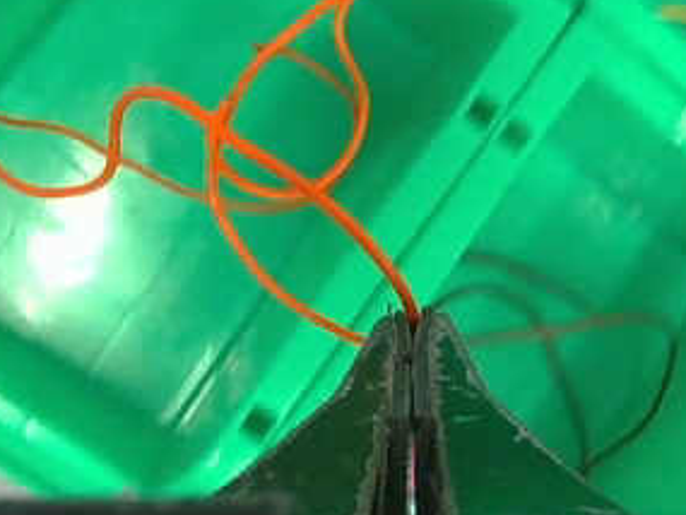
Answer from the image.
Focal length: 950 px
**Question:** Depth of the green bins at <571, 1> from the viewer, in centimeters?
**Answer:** 21.9 cm

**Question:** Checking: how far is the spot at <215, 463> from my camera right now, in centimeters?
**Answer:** 21.7 cm

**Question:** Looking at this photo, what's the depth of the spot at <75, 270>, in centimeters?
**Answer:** 28.1 cm

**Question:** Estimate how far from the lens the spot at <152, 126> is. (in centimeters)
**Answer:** 28.1 cm

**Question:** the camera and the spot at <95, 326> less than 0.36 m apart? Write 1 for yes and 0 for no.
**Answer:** 1

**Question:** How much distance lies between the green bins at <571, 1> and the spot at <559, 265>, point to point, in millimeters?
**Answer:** 106 mm

